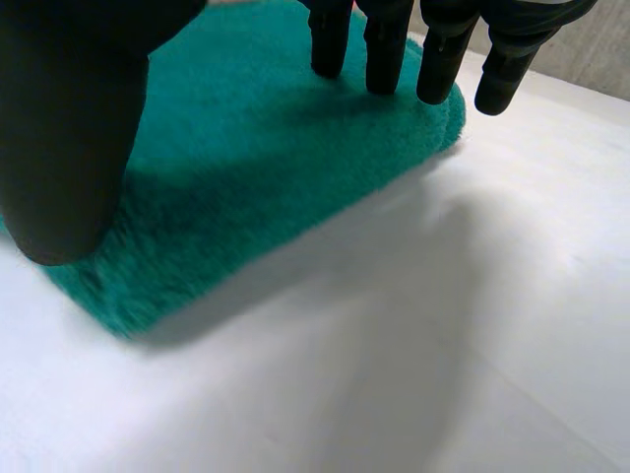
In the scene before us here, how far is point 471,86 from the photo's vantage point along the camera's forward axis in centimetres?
39.6

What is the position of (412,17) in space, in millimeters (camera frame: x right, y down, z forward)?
(178, -379, 675)

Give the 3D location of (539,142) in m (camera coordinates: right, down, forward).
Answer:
(0.168, -0.067, 0.284)

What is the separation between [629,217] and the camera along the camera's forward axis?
0.685ft

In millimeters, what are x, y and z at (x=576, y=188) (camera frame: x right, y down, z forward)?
(157, -26, 228)

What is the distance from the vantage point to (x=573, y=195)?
22.0cm

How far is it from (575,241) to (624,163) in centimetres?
15.0

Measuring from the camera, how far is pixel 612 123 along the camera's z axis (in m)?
0.369

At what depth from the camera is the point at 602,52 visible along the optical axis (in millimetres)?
498

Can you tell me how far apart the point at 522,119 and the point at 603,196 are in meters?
0.124

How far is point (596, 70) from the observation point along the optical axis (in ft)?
1.669

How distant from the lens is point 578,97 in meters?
0.449

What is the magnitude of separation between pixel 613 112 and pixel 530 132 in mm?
201

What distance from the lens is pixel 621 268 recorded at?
6.65 inches

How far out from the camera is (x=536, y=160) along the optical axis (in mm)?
255
